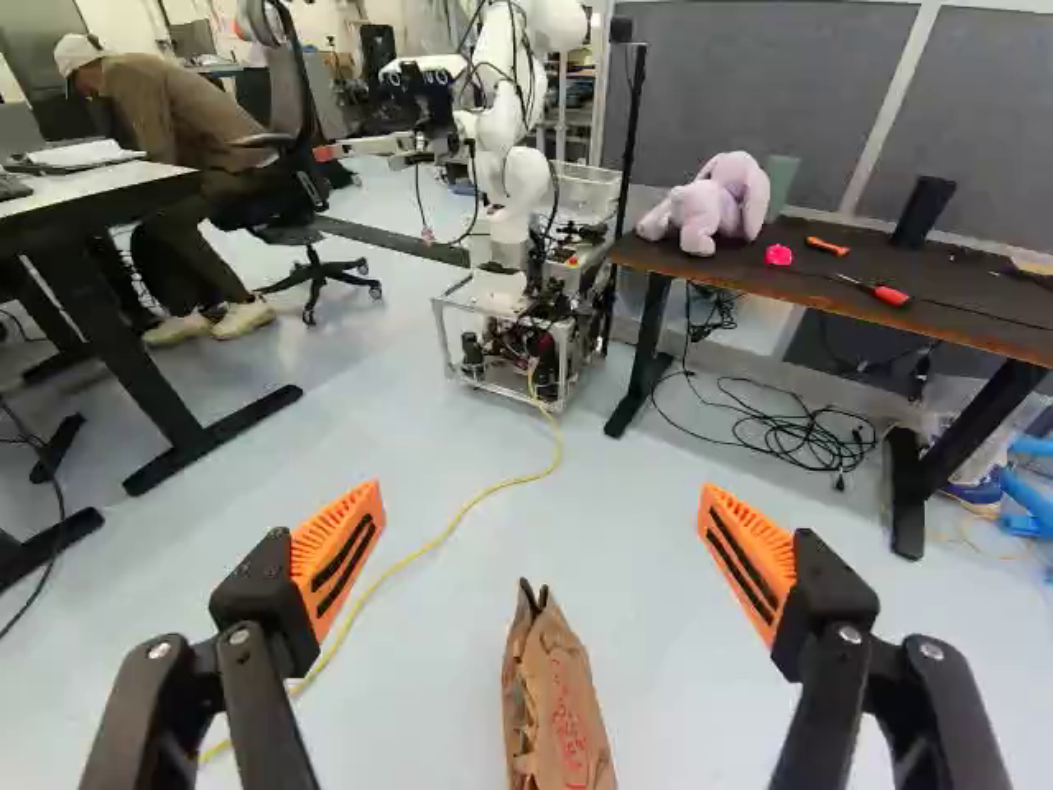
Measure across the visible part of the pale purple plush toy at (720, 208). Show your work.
Physical span ≈ 26.9 cm
Edge pixels: (680, 240), (766, 173)
Span in pixels = √((766 - 680)² + (240 - 173)²) = 109 px
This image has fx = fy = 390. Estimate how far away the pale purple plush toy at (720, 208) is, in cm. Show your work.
Distance = focal length × physical span / span in pixels = 390 × 26.9 / 109 = 96.2 cm
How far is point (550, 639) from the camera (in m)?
0.660
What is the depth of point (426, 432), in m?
1.405
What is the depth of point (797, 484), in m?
1.245
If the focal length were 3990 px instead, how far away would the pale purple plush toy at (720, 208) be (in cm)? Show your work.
Distance = focal length × physical span / span in pixels = 3990 × 26.9 / 109 = 984.7 cm
